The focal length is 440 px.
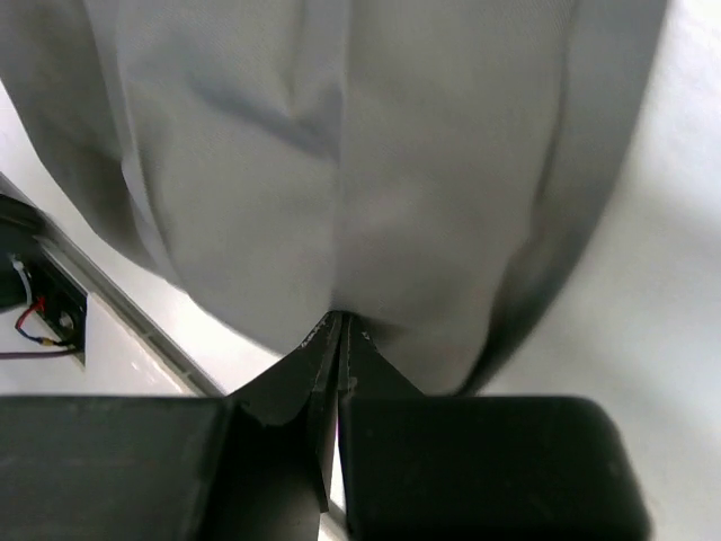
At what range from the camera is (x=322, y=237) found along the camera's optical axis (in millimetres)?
186

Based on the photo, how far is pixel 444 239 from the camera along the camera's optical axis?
0.167 meters

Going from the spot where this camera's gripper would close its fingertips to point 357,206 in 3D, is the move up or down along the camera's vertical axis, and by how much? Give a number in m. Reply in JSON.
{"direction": "up", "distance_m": 0.042}

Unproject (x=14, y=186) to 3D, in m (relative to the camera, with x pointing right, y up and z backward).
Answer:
(-0.333, 0.085, -0.419)

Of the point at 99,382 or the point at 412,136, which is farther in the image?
the point at 99,382

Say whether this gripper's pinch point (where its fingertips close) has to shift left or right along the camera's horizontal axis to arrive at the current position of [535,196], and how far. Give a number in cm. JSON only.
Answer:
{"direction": "right", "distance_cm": 7.1}

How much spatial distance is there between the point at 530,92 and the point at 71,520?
0.530 feet

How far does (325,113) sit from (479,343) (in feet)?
0.367

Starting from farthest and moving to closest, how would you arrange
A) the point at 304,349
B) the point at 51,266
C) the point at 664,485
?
the point at 51,266 → the point at 664,485 → the point at 304,349

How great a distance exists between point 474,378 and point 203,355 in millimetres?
230

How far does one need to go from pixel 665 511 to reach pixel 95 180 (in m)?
0.347

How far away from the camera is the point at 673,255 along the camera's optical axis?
0.505 feet

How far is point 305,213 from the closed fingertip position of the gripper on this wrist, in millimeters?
60

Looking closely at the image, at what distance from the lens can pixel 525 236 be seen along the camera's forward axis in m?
0.169

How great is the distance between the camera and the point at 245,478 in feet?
0.136

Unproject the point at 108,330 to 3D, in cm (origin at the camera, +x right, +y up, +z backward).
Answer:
(-23.8, -5.3, -41.2)

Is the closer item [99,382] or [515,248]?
[515,248]

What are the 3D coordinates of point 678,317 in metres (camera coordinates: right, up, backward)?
(0.117, -0.016, -0.160)

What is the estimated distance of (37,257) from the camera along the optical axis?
1.403ft

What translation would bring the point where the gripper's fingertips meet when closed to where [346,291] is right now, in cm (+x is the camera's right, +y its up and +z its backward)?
(0.1, 1.0, -1.7)

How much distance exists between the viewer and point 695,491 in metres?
0.180

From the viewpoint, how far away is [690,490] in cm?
18.1

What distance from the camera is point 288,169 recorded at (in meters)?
0.186

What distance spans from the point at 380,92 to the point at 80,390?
52.6 centimetres

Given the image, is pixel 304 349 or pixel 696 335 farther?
pixel 696 335

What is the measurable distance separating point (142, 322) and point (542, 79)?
0.373 meters

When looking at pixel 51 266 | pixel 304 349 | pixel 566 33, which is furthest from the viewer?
pixel 51 266
